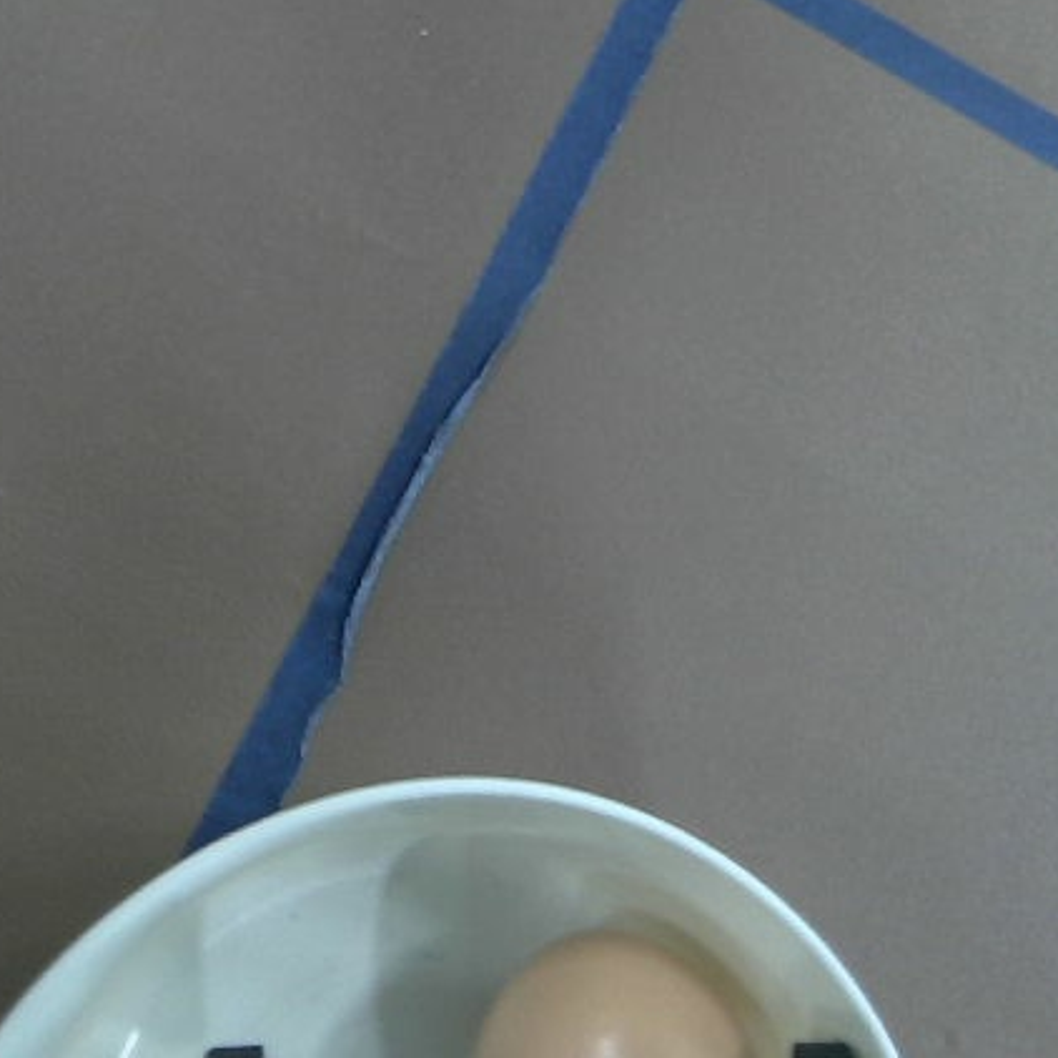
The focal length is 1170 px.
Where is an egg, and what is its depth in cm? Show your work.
Pixel: (602, 994)
Edge pixels: (502, 994), (715, 994)
Apparent size = 715 - 502 = 213 px
Real size ≈ 3.1 cm
Depth = focal length × real size / apparent size = 1170 × 3.1 / 213 = 17.0 cm
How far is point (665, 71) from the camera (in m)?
0.208
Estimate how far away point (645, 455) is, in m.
0.196
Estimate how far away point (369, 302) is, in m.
0.191
